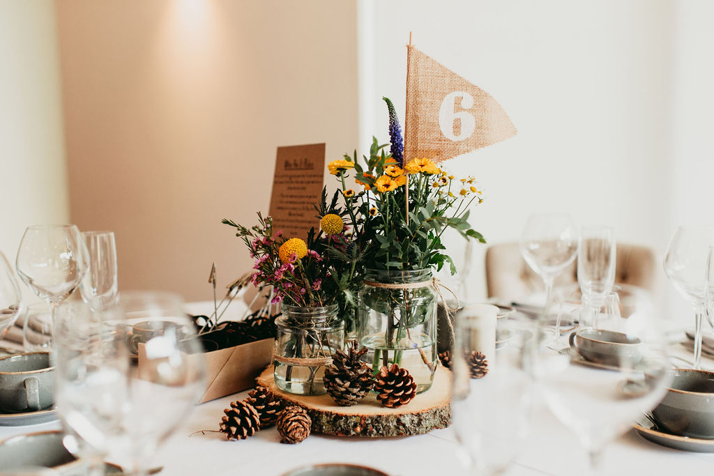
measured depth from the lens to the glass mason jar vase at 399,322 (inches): 34
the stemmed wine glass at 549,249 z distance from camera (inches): 48
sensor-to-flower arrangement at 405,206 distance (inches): 35
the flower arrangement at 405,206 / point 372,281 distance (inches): 4
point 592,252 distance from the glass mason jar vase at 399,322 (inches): 20
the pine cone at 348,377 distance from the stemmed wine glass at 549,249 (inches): 20
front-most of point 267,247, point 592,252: point 267,247
